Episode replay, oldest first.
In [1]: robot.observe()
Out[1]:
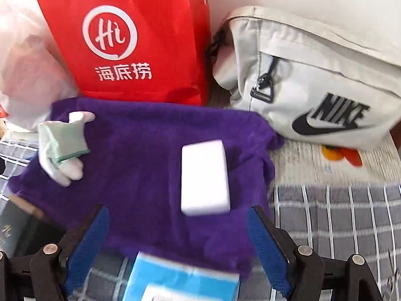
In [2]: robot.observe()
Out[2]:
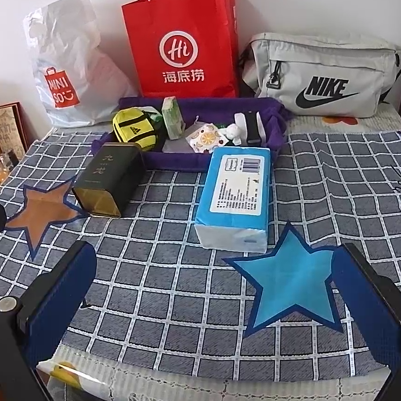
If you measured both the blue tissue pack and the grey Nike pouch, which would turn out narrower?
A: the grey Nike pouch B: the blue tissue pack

B

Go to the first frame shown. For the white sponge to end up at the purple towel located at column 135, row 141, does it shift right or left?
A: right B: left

B

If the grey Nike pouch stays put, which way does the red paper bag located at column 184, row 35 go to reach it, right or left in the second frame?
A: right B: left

A

